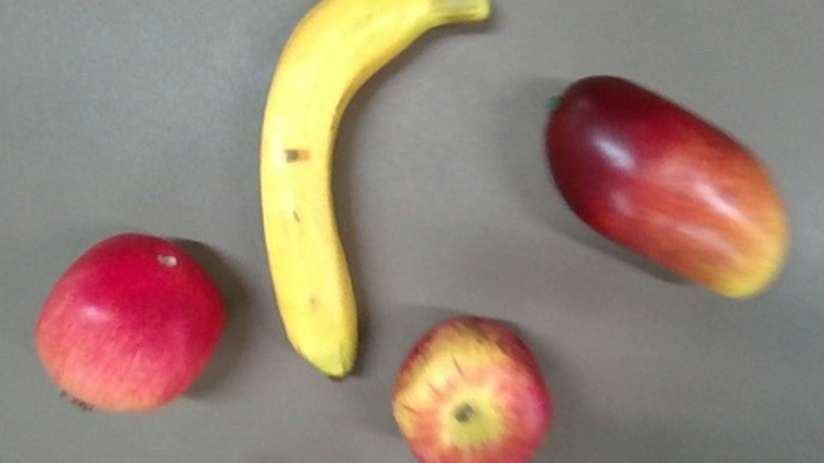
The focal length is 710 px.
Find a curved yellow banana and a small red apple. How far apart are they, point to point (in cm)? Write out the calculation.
Curved yellow banana: at (357, 30), depth ≈ 30.3 cm
Small red apple: at (129, 328), depth ≈ 29.3 cm
Offset in the image plane ≈ 15.8 cm
Depth offset = 30.3 - 29.3 = 1.0 cm
Distance = sqrt(offset in the image plane^2 + depth offset^2) = sqrt(15.8^2 + 1.0^2) = 15.8 cm
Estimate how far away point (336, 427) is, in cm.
36.6
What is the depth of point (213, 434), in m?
0.368
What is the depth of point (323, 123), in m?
0.308
